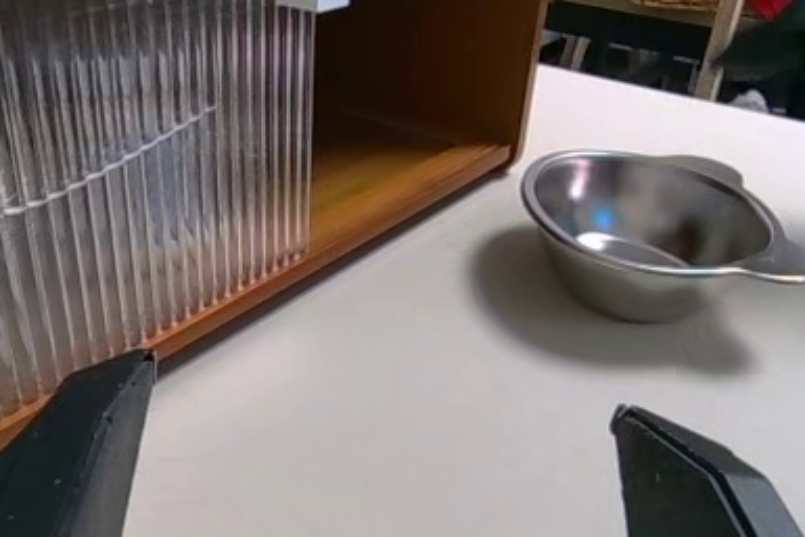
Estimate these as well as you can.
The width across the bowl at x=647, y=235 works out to 10.6 cm.
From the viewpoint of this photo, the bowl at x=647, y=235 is 42.9 cm away.
